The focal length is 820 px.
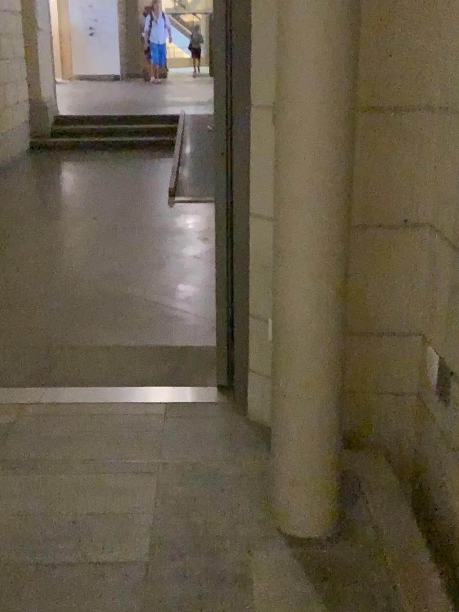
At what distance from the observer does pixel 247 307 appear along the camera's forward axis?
3.20 meters

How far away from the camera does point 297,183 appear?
87.5 inches

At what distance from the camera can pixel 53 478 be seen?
9.36ft

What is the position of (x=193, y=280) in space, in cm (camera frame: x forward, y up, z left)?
(494, 15, 22)

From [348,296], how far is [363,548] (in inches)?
37.1

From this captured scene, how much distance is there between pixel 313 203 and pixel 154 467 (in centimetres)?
122

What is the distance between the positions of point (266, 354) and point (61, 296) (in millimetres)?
1992

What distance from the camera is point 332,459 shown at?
271 cm

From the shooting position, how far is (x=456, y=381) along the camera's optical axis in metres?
2.53

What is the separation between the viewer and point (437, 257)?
2679mm

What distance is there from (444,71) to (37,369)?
2215 mm

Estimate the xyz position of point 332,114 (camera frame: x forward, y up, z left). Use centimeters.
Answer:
(213, 50, -27)

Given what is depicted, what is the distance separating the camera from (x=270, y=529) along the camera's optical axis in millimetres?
2582

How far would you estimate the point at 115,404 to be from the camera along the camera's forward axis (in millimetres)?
3420

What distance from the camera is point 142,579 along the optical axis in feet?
7.68

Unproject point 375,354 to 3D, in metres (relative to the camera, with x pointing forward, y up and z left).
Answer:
(3.03, -0.18, -0.53)
